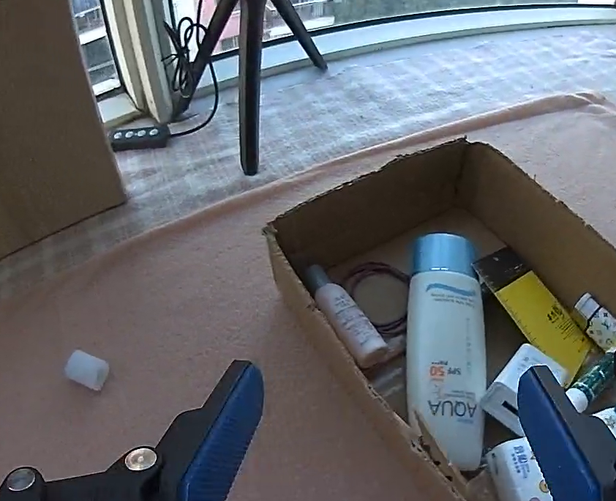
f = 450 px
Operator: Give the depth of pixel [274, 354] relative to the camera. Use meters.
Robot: 0.276 metres.
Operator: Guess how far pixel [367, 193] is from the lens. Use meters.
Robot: 0.287 metres.
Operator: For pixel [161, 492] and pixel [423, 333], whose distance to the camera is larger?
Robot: Pixel [423, 333].
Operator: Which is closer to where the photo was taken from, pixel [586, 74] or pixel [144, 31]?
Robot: Pixel [144, 31].
